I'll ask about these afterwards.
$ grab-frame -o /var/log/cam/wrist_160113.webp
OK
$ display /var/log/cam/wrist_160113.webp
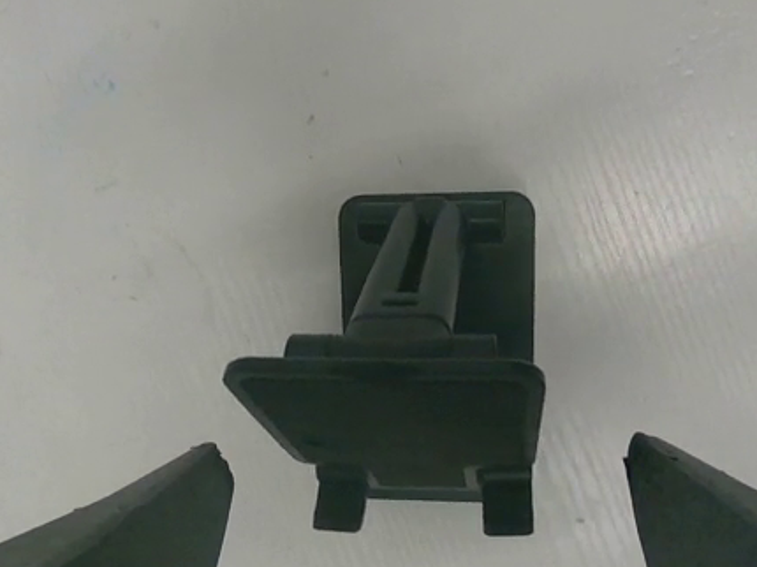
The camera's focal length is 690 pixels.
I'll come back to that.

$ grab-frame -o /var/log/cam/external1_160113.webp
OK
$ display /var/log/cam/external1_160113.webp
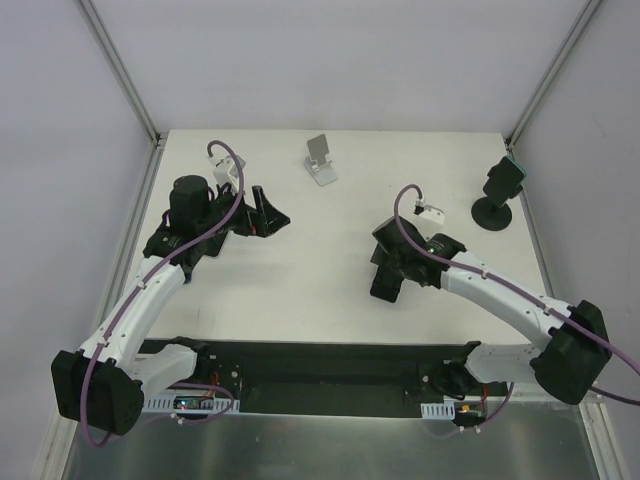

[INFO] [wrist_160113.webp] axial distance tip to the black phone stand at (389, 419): 1.4 centimeters
